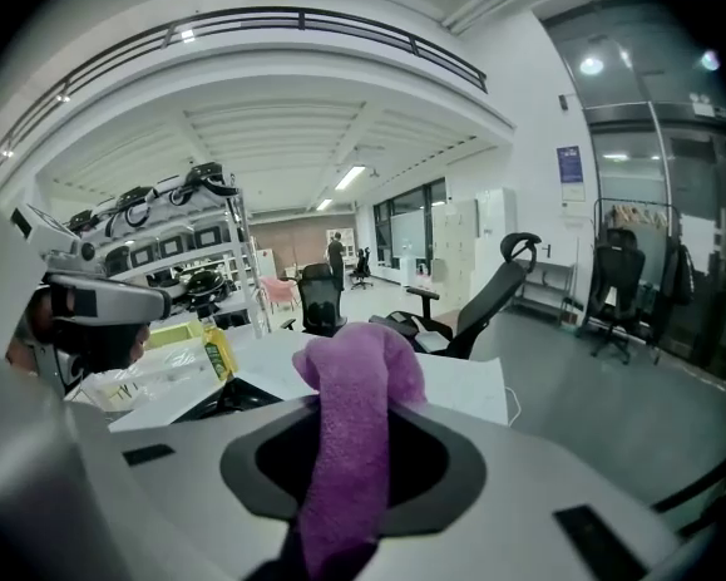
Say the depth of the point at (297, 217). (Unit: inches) 204.7 inches
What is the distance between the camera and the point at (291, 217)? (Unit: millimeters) 5130 millimeters
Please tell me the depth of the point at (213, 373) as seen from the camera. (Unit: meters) 0.415 meters
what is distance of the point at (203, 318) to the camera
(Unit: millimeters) 328 millimeters
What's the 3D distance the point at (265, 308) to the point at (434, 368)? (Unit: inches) 72.2 inches
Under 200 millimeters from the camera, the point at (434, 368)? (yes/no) no
